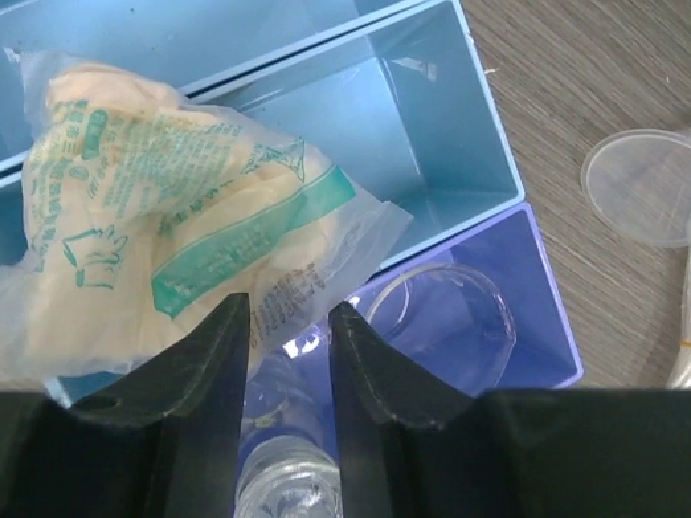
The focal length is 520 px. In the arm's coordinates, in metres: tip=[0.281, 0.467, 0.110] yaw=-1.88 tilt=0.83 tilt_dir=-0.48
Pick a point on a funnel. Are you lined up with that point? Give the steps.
Funnel: pixel (651, 186)
Spot straight below the gripper: (286, 312)
Offset right in the picture ≈ 0.215 m
Offset up in the picture ≈ 0.047 m
Picture right, in the arm's axes = (cos(yaw), sin(yaw)) = (cos(-1.88), sin(-1.88)) = (-0.304, -0.953)
Picture up, in the arm's axes = (-sin(yaw), cos(yaw)) = (0.953, -0.304)
Move = offset right × picture right + offset up × picture up = 0.215 × (-0.304, -0.953) + 0.047 × (0.953, -0.304) = (-0.021, -0.219) m
New position = tip + move = (0.281, 0.467) + (-0.021, -0.219) = (0.260, 0.248) m
Distance to move = √((-0.021)² + (-0.219)²) = 0.220 m
Lined up (within 0.02 m)? 0.220 ≥ 0.02, so no
